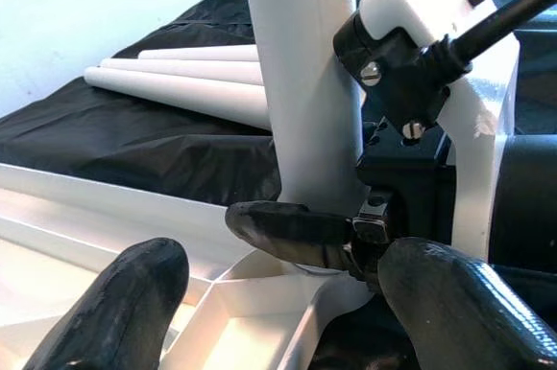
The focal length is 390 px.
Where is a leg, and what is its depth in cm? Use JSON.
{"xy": [302, 102], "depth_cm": 13.2}
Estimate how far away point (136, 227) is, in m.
0.254
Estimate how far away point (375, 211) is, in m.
0.125
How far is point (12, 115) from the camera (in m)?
0.482
